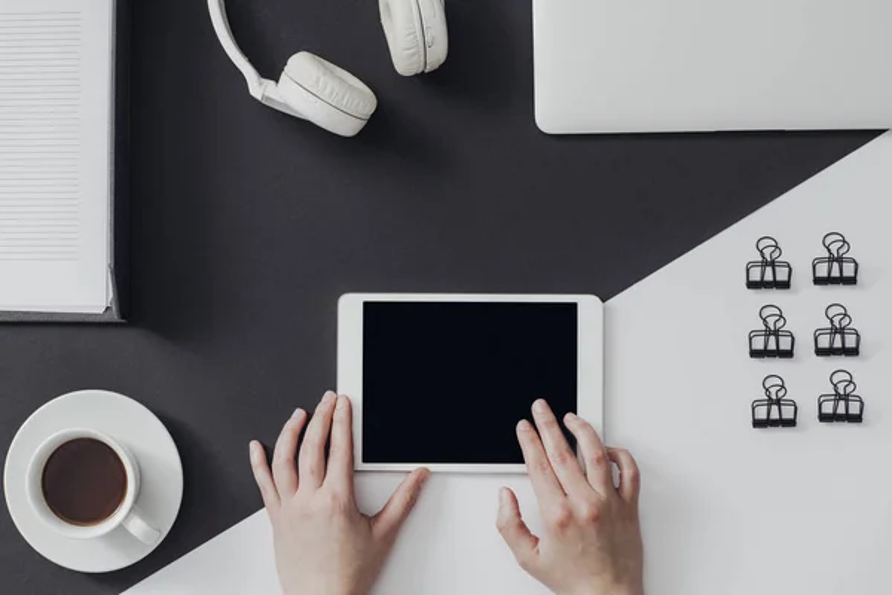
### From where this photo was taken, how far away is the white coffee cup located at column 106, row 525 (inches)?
41.0 inches.

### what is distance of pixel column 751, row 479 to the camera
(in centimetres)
107.8 centimetres.

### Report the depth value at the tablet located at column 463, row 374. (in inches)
42.1 inches.

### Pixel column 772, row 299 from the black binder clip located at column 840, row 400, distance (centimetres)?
9.1 centimetres.

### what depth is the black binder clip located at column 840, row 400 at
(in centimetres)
107.1 centimetres.

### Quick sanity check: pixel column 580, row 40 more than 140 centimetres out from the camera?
No.

